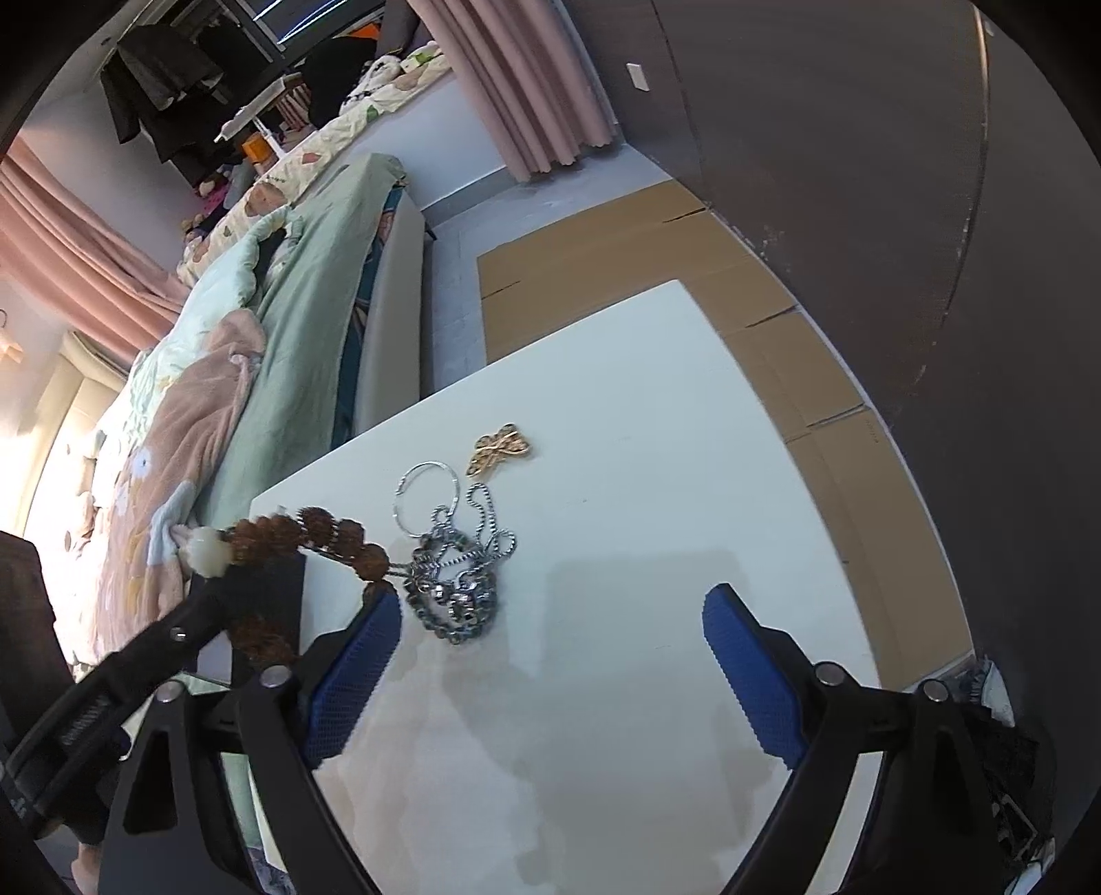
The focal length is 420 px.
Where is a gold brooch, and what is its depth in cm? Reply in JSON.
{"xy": [490, 449], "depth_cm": 25.7}
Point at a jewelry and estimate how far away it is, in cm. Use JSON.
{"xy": [464, 597], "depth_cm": 22.1}
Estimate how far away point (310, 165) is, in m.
1.10
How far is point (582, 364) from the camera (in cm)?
26.1
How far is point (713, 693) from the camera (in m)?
0.16
